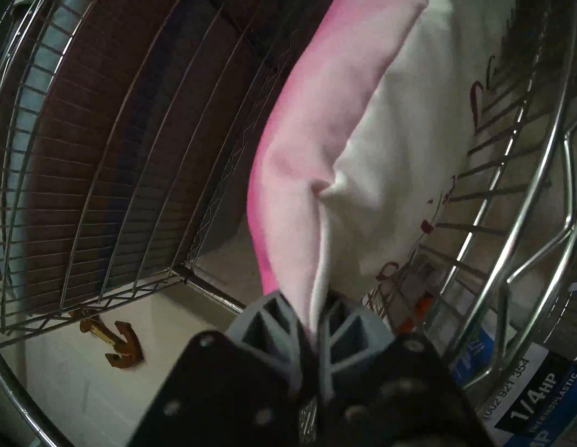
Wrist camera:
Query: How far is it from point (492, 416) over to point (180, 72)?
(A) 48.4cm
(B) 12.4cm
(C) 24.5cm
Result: A
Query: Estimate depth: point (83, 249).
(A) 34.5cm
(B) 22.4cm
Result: A
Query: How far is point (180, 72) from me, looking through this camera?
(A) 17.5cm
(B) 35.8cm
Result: B
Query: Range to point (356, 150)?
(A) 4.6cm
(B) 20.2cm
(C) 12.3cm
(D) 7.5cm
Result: C
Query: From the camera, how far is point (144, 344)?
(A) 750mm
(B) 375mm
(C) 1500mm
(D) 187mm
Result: A
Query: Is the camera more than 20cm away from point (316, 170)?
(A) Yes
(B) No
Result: B
